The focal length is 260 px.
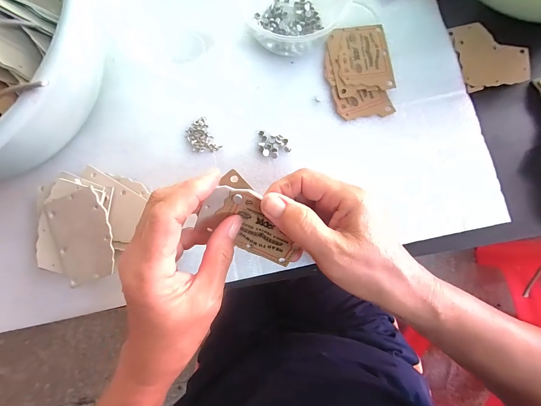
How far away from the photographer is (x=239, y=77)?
0.284 m

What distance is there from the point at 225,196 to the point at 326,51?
0.207 meters

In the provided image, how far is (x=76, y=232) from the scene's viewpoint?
246 mm

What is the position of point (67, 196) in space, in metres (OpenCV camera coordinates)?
(-0.192, -0.006, 0.248)

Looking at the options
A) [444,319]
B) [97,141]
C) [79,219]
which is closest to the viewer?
[444,319]

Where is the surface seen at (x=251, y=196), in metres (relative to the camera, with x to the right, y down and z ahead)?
(-0.014, -0.005, 0.191)

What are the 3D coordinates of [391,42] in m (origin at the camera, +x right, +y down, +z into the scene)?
(0.133, -0.175, 0.286)

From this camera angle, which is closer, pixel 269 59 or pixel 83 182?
pixel 83 182

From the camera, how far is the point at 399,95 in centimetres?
27.8

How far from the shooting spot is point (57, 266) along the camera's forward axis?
249 millimetres

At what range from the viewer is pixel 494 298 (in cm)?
89.9

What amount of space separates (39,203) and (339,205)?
0.283 metres

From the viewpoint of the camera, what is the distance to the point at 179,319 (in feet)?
0.547

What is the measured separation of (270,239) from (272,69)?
19.0cm

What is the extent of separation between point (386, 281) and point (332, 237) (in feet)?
0.148

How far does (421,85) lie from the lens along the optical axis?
278mm

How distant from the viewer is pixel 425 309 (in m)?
0.173

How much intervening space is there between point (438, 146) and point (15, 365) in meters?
1.445

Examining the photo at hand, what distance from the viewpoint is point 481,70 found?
11.33 inches

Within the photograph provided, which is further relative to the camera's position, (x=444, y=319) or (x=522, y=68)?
(x=522, y=68)

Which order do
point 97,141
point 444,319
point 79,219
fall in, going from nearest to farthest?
1. point 444,319
2. point 79,219
3. point 97,141

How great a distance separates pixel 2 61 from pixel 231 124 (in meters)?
0.190

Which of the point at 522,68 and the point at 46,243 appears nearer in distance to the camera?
the point at 46,243
